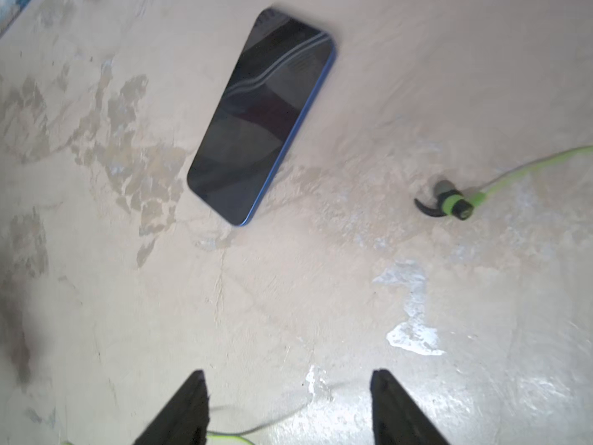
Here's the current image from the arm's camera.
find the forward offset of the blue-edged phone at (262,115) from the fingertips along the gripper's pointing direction 17.6 cm more.
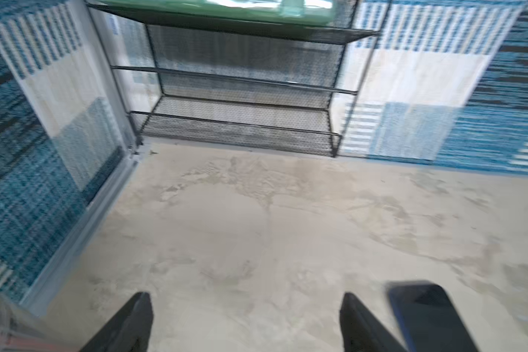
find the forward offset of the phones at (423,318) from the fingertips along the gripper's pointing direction 11.3 cm more.
